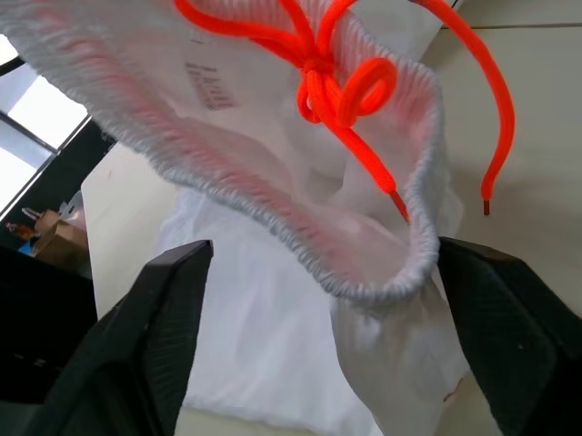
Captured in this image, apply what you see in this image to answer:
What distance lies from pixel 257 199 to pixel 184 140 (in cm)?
2.1

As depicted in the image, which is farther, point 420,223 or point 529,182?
point 529,182

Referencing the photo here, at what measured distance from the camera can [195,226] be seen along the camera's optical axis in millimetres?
333

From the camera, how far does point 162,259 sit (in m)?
0.081

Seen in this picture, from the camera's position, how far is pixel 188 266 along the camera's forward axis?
8.0cm

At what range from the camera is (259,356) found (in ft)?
0.689

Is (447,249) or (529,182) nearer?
(447,249)

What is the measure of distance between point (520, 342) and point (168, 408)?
2.58 inches

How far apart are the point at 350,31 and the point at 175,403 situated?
0.320ft

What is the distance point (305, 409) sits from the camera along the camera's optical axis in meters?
0.174

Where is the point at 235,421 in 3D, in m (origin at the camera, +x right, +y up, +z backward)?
(-0.028, -0.112, -0.195)

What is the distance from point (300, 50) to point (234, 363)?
0.183m

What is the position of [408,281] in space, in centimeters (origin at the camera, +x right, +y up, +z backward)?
(2.4, -1.3, -7.1)

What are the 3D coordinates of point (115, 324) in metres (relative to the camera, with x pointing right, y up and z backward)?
(-0.029, -0.018, -0.061)

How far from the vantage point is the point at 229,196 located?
0.246ft

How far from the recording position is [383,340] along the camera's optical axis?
0.280 ft

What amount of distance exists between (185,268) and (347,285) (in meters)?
0.035

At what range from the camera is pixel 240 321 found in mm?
234

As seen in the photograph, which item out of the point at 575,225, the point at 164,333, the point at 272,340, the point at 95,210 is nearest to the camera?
the point at 164,333

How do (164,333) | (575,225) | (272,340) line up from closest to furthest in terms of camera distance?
(164,333), (575,225), (272,340)

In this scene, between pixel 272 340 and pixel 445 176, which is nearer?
pixel 445 176

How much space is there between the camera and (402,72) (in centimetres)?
8.4

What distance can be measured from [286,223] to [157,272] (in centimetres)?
2.9
